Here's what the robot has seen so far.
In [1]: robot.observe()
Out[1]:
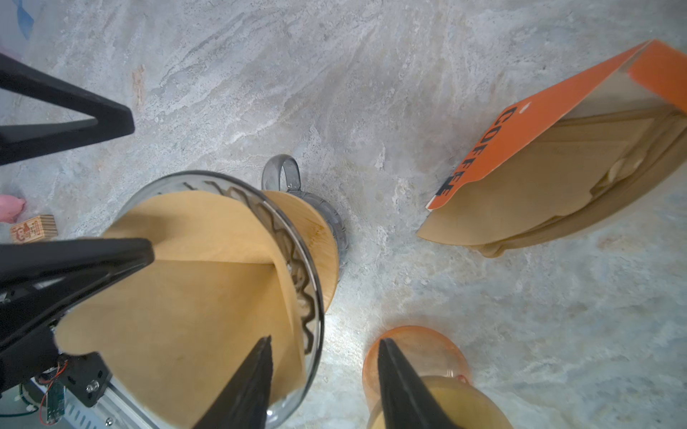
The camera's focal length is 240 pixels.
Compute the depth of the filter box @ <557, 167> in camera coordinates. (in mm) approx. 154 mm
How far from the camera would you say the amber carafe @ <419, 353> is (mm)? approx. 244 mm
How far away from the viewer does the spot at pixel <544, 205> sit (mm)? approx. 159 mm
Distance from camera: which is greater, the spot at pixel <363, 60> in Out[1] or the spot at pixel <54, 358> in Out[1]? the spot at pixel <54, 358> in Out[1]
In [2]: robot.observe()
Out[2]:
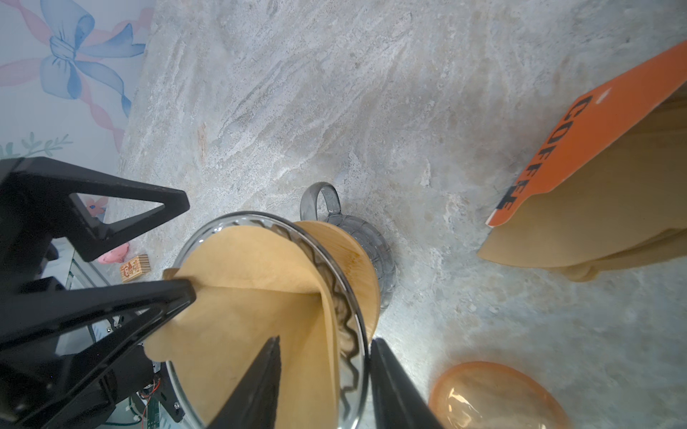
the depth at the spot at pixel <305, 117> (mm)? approx. 294 mm
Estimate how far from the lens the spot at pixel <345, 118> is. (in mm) approx. 273 mm
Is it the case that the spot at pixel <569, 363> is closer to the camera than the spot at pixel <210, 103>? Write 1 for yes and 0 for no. 1
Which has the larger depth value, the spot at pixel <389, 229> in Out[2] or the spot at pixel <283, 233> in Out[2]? the spot at pixel <389, 229> in Out[2]
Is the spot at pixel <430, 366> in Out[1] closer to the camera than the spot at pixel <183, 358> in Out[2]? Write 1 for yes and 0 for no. 0
